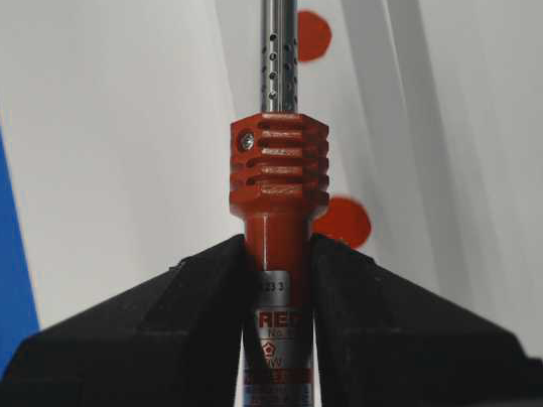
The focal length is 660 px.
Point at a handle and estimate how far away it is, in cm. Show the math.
Position in the image: (278, 244)
Edges: (236, 214), (319, 214)
Apparent span = 319 - 236 = 83 px
Actual span ≈ 2.0 cm
Depth = focal length × actual span / apparent span = 660 × 2.0 / 83 = 15.9 cm
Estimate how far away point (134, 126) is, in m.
0.234
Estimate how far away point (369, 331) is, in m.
0.085
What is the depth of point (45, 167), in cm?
23.6
